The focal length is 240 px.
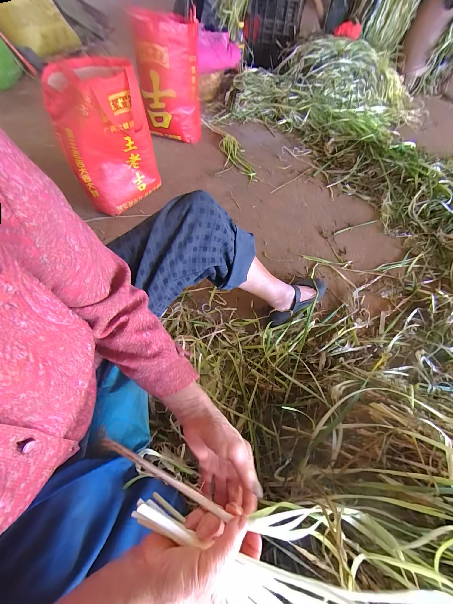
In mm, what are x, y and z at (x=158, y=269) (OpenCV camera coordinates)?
(-113, -53, 398)

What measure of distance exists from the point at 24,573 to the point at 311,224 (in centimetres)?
101.7

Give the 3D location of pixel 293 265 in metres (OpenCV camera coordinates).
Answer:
(0.230, -0.126, 0.825)

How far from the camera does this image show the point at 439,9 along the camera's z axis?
4.042 feet

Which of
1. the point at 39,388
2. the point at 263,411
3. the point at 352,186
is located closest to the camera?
the point at 39,388

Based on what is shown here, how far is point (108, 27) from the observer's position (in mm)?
1624

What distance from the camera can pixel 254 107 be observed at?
49.03 inches

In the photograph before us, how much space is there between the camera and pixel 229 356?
0.61m

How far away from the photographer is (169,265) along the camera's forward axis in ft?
1.33

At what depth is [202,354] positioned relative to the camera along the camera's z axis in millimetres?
588

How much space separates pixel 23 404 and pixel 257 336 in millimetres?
520

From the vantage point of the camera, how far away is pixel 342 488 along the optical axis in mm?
371

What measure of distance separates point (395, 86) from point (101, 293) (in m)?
1.96

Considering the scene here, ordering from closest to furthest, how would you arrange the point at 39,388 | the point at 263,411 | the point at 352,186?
the point at 39,388
the point at 263,411
the point at 352,186

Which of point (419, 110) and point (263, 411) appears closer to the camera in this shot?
point (263, 411)

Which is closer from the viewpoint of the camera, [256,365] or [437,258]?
[256,365]

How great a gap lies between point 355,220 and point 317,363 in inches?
24.55

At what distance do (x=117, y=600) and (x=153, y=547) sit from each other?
0.04m

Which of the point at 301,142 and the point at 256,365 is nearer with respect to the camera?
the point at 256,365

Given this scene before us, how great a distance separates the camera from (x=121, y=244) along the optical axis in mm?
396

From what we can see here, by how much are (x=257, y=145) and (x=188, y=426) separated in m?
1.29

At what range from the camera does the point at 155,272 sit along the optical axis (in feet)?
1.31

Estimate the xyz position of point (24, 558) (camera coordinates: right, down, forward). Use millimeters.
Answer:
(-191, 243, 226)
